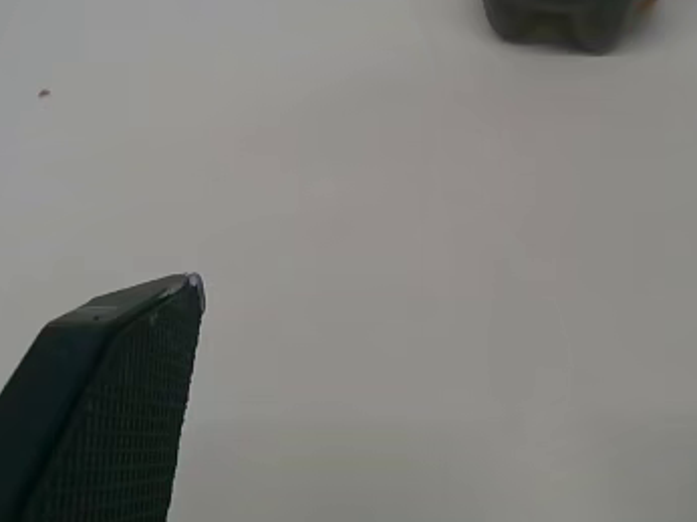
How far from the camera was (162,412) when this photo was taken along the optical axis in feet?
0.297

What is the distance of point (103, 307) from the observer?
0.086m

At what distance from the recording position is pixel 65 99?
0.755 feet

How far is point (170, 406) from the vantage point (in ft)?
0.306

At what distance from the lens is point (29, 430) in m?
0.066

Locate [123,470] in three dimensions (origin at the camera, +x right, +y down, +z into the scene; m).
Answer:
(-0.021, 0.020, 0.078)

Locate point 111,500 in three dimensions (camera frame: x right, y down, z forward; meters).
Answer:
(-0.022, 0.022, 0.076)

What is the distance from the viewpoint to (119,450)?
77mm

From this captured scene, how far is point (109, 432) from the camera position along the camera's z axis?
0.246 ft

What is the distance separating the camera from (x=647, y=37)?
0.705ft

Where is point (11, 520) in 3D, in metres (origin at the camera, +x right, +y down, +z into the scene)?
(-0.024, 0.019, 0.060)

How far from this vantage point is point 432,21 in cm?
23.2
